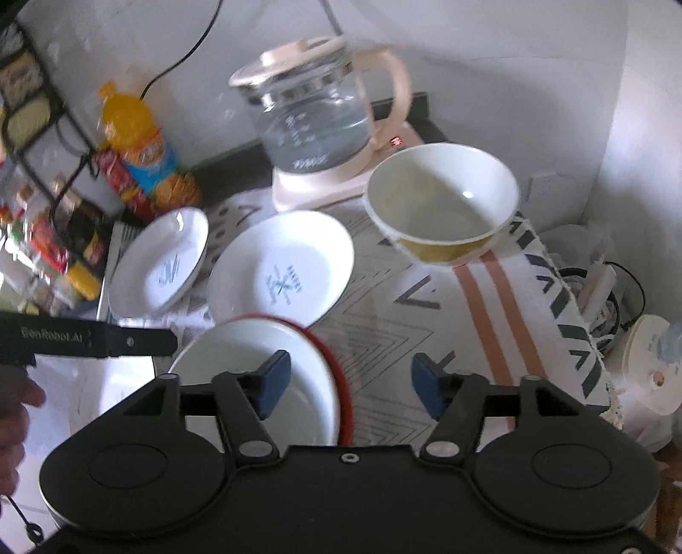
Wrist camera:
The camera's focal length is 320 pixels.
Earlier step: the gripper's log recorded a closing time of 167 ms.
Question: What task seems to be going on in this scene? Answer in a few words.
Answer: Arranging dishes on a table

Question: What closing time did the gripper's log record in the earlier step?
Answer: The log recorded a closing time of 167 ms.

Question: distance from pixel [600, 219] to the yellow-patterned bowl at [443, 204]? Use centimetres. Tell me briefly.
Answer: ~78.8 cm

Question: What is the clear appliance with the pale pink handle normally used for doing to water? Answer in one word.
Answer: Heating

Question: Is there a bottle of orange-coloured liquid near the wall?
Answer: Yes, there is one.

